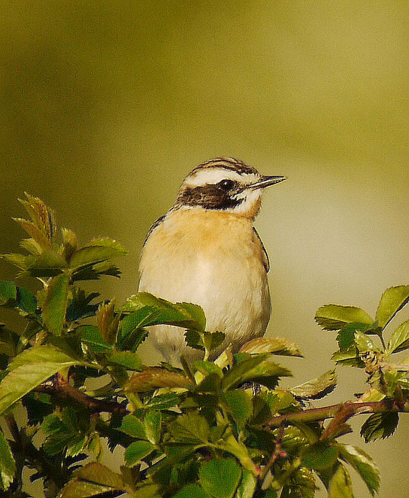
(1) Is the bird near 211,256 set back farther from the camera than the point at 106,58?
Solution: nope
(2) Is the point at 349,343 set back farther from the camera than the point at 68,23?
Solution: nope
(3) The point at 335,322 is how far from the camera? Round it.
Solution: 22 cm
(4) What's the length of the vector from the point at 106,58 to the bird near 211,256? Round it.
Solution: 13 cm
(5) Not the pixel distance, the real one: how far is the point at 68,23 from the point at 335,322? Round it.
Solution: 25 cm
